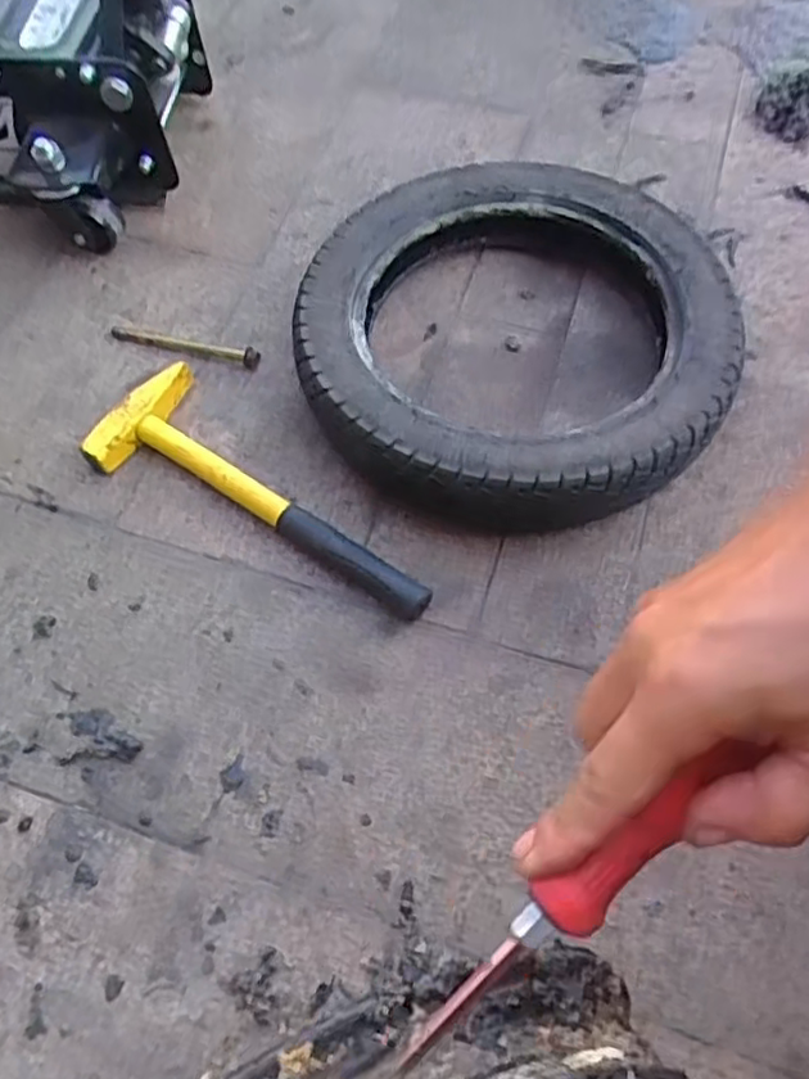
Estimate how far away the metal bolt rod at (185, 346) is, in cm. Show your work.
Edges: (111, 327), (260, 361)
Real size ≈ 13.9 cm
Size in pixels = sqrt((260 - 111)^2 + (361 - 327)^2) = 153 px
Focal length ≈ 800 px
Distance from the camera = focal length * real size / size in pixels = 800 * 13.9 / 153 = 72.7 cm
